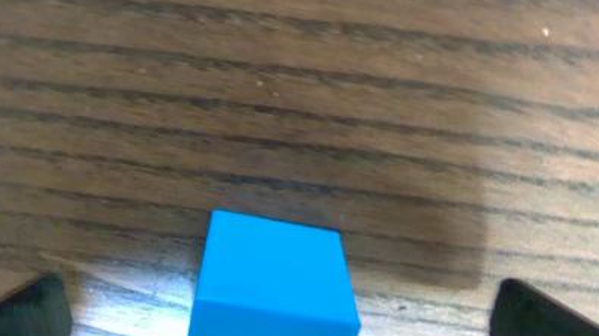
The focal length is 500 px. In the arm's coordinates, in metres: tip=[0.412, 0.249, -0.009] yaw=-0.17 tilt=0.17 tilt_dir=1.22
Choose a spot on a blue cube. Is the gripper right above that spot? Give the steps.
Blue cube: pixel (273, 329)
Spot straight below the gripper: (278, 302)
Offset right in the image ≈ -0.002 m
Offset up in the image ≈ 0.009 m (measured in the arm's xy plane; from this camera angle, the point appears below the landing spot)
Image right, in the arm's axes = (cos(yaw), sin(yaw)) = (cos(-0.17), sin(-0.17)) = (0.986, -0.169)
Image up, in the arm's axes = (-sin(yaw), cos(yaw)) = (0.169, 0.986)
Move = offset right × image right + offset up × image up = -0.002 × (0.986, -0.169) + 0.009 × (0.169, 0.986) = (0.000, 0.009) m
New position = tip + move = (0.412, 0.249) + (0.000, 0.009) = (0.412, 0.258) m
Length of the move = √(0.000² + 0.009²) = 0.009 m
Lined up (within 0.02 m)? 0.009 < 0.02, so yes
